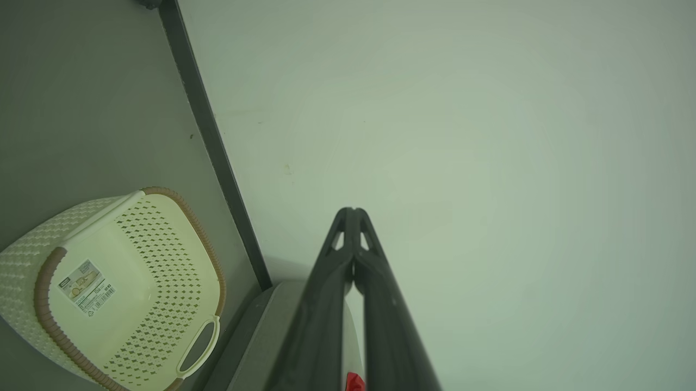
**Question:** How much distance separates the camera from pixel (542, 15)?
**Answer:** 17.2 in

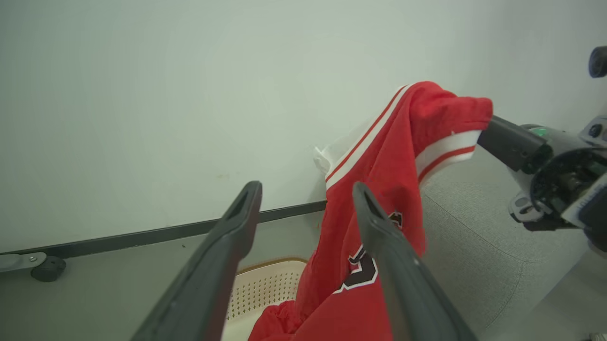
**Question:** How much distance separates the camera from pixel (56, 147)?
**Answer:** 18.2 in

